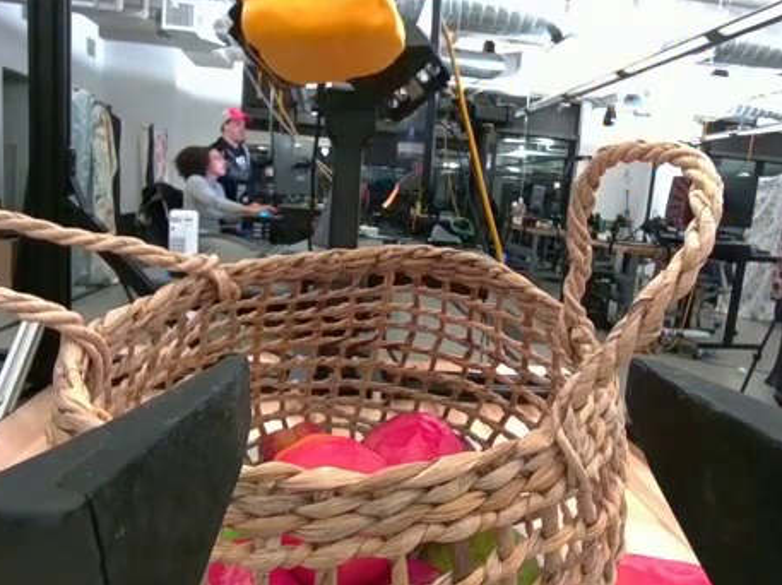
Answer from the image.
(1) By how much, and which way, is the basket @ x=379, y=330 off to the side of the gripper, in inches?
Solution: 0.9 in left
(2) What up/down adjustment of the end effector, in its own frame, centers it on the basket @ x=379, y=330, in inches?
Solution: 4.6 in down
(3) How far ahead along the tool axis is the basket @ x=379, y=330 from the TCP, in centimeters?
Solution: 26.7 cm
